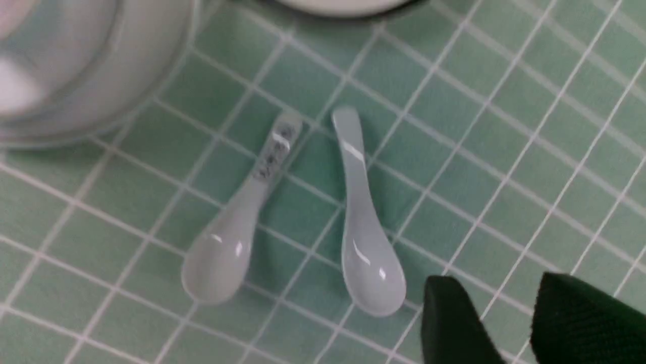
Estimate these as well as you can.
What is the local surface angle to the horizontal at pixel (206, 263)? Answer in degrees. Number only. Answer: 26
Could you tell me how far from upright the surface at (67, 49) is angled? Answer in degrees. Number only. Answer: 79
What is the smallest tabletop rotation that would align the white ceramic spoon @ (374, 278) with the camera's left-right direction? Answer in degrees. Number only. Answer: 77
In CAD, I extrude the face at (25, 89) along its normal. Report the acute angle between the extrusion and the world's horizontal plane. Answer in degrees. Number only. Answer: 42
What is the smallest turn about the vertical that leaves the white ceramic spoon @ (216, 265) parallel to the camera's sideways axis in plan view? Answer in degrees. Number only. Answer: 62
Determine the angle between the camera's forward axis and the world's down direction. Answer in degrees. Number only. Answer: 13
